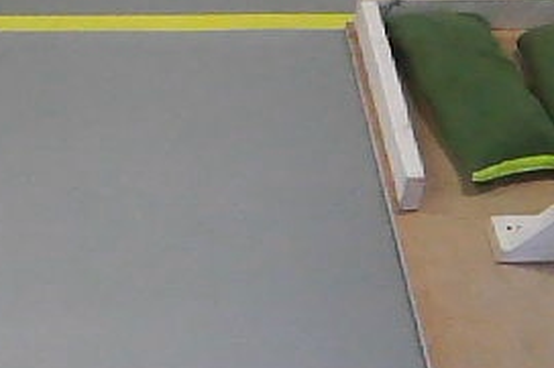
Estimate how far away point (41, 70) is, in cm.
203.3
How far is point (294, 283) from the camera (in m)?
1.664
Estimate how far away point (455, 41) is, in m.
1.928
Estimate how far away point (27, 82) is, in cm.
198.1
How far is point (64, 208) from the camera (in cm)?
179.4
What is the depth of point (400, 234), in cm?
171.6
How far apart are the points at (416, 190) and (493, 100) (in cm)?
26.6
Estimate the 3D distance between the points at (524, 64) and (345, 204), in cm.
52.4
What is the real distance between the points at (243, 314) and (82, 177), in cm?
42.3
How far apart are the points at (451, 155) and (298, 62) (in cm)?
40.4
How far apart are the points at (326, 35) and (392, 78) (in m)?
0.284
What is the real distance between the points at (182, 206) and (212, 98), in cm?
30.6
